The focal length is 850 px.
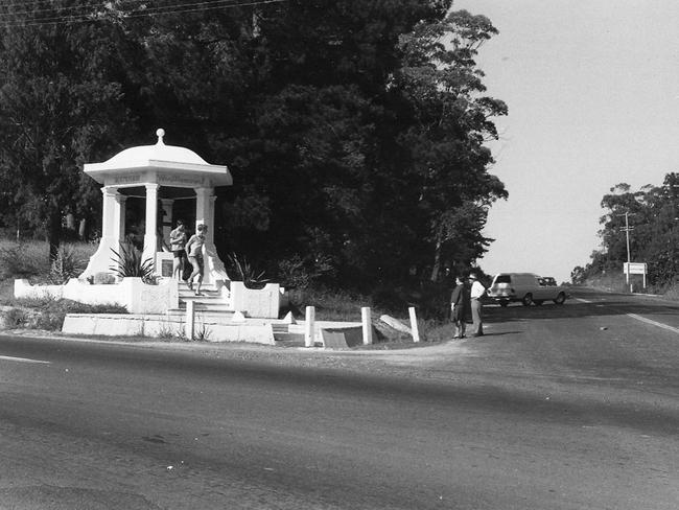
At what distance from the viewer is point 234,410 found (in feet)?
30.9

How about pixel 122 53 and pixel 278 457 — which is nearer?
pixel 278 457

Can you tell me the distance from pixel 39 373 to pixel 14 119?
19.4m

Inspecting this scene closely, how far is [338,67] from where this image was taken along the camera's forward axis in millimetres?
32250

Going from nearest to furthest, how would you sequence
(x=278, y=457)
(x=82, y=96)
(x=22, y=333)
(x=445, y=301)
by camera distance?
(x=278, y=457) < (x=22, y=333) < (x=82, y=96) < (x=445, y=301)

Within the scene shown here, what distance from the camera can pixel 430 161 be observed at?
36188mm

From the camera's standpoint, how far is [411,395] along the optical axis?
11008 millimetres

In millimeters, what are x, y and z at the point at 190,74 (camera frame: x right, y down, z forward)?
(-5217, -6315, 29859)

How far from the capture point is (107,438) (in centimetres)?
777

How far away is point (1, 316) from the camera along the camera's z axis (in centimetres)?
2120

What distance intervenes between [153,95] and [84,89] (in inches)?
112

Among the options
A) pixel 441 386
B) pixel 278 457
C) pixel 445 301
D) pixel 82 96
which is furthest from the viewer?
pixel 445 301

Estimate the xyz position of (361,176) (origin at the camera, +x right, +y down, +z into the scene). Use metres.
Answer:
(0.86, -3.03, 32.75)

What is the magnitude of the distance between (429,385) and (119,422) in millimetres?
5246

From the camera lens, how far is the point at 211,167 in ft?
80.7

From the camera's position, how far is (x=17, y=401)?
9.45 meters

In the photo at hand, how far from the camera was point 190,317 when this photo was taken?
63.8 feet

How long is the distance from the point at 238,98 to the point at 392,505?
26.4m

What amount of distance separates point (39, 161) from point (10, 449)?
23730mm

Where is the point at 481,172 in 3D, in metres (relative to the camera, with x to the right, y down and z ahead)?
(7.71, -4.47, 46.41)

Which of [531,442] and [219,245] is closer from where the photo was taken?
[531,442]

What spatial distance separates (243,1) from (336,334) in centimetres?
1661

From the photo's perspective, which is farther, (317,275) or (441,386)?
(317,275)
